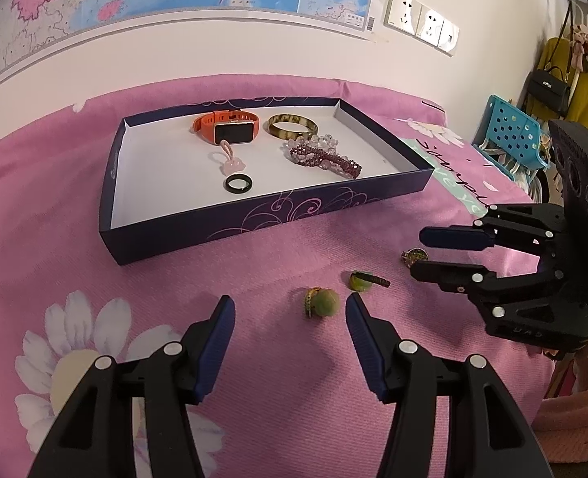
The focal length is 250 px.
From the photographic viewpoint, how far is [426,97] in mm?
496

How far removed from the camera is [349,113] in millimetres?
321

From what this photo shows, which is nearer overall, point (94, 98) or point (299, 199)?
point (299, 199)

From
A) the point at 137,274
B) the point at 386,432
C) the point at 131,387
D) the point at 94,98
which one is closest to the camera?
the point at 131,387

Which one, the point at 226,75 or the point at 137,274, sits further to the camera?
the point at 226,75

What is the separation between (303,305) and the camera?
14.3 centimetres

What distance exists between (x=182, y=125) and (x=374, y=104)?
0.369 m

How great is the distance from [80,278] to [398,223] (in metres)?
0.252

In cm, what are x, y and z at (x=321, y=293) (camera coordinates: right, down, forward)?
(1.6, 3.1, 13.9)

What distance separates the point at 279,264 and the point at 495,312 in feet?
0.446

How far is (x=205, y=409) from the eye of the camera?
94 millimetres

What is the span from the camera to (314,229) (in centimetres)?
18.5

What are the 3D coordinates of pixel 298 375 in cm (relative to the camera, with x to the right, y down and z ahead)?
(0.2, 7.0, 11.5)

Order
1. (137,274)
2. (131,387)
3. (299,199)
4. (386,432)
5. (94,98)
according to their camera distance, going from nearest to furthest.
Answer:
(131,387) → (386,432) → (137,274) → (299,199) → (94,98)

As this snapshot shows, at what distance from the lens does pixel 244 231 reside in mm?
169

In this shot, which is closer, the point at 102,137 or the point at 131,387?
the point at 131,387

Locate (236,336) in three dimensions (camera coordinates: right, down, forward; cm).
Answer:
(-3.0, 5.2, 12.4)

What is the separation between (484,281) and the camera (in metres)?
0.117

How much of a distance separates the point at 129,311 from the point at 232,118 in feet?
0.800

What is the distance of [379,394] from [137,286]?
140mm

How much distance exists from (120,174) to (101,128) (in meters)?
0.159

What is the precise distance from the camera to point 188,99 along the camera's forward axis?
29.4 cm

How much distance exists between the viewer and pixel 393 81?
0.431 m
